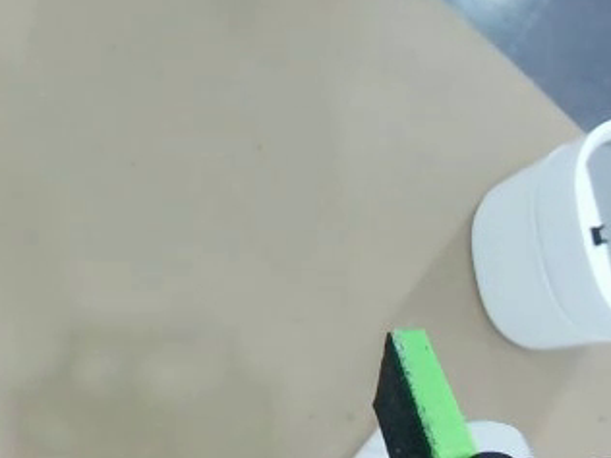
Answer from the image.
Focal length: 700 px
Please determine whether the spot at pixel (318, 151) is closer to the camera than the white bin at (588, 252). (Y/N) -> N
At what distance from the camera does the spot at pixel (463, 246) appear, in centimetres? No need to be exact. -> I'd estimate 51cm.
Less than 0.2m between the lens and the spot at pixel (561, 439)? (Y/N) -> N
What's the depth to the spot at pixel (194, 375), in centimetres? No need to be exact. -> 44cm.
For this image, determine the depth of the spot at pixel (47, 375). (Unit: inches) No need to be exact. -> Approximately 17in.
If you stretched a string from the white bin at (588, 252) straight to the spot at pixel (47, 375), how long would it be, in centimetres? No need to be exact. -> Approximately 34cm.
